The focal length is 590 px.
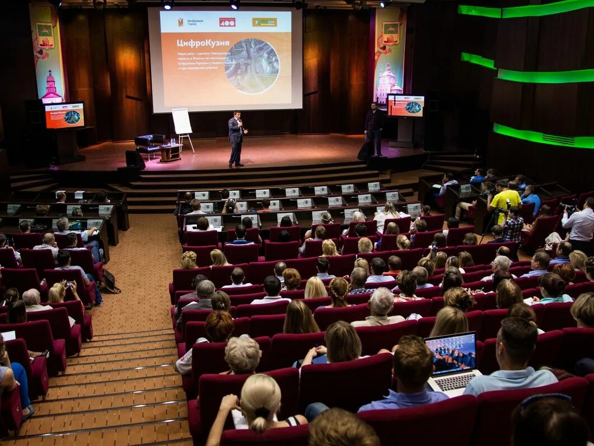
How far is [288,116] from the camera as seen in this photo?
1974cm

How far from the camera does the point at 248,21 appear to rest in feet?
55.2

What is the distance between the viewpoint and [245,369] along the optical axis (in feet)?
10.5

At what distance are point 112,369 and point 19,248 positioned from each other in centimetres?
436

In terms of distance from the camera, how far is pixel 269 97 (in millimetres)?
17458

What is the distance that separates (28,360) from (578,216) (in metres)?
7.21

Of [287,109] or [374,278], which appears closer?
[374,278]

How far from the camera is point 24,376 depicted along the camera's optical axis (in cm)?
428

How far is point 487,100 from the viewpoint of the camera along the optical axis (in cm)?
1552

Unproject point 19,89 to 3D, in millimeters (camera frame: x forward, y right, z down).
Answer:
(15325, -7274, -3504)

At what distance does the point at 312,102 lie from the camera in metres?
19.7

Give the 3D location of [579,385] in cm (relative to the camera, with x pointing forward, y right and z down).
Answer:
(288, 136, 79)

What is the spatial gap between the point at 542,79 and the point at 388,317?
10731mm

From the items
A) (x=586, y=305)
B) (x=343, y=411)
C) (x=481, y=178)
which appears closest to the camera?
(x=343, y=411)

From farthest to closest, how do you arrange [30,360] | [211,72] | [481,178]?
1. [211,72]
2. [481,178]
3. [30,360]

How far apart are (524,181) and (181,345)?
10.4 metres

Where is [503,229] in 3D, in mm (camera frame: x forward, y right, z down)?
(9125, 3152, 111)

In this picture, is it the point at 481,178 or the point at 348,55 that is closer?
the point at 481,178

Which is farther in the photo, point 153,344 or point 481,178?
point 481,178

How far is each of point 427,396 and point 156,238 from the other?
9.25 metres

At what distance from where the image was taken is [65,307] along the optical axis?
569cm

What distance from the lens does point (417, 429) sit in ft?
8.46

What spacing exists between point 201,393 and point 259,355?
0.39 meters
